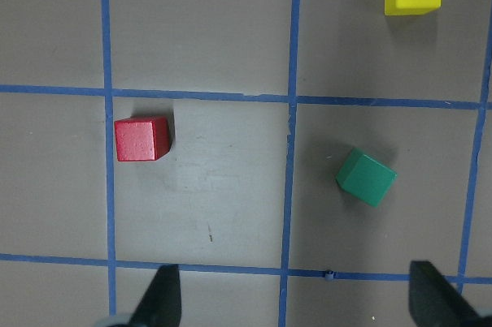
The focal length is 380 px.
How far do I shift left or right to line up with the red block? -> Should be 6.1 in to the left.
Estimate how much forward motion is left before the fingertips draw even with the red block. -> That'd be 11.2 in.
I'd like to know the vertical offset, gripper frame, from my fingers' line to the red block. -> 1.0 in up in the wrist view.
